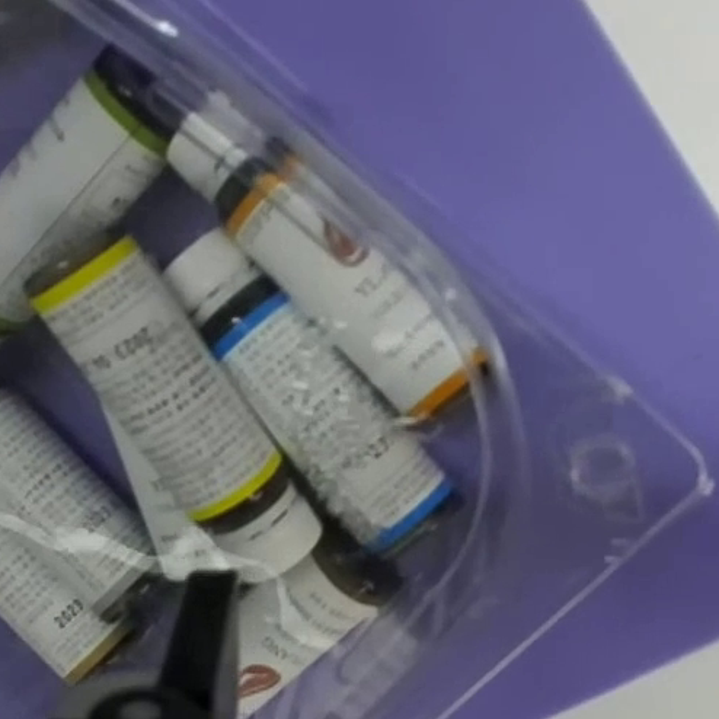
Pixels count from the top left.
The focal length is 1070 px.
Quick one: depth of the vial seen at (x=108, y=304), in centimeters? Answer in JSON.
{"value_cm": 20.8}
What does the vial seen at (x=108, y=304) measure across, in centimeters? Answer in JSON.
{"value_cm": 2.4}
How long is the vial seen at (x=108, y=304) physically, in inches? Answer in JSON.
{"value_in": 3.2}
